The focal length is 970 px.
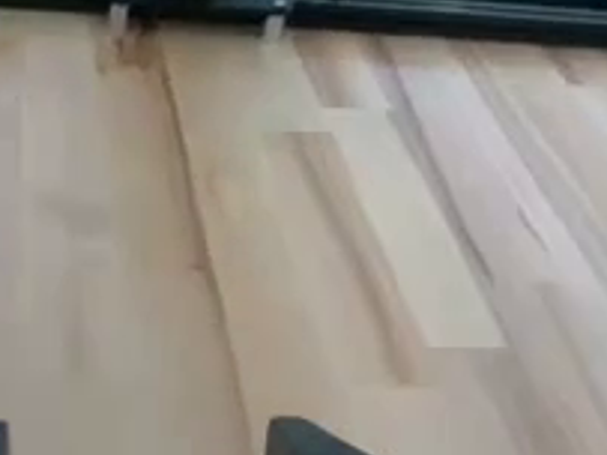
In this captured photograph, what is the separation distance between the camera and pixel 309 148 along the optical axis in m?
0.584

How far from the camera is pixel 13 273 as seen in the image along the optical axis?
439 millimetres

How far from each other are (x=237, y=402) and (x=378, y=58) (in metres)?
0.341

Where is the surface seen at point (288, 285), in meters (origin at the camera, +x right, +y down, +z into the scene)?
(-0.009, 0.029, 0.484)

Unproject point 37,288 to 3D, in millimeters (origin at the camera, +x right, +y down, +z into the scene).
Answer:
(-123, 28, 436)

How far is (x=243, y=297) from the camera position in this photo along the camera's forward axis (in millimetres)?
468

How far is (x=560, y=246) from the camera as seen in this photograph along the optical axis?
1.856 ft

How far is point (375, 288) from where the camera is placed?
1.636 ft

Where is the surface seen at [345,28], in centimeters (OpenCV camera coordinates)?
(2.4, -13.8, 71.6)

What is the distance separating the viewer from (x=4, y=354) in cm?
39.9

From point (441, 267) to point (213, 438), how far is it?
0.584 feet

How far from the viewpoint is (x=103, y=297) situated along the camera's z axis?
1.451 ft

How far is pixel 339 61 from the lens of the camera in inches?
26.72

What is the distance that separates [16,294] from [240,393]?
11.1 centimetres

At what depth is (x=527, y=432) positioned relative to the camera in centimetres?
44.7
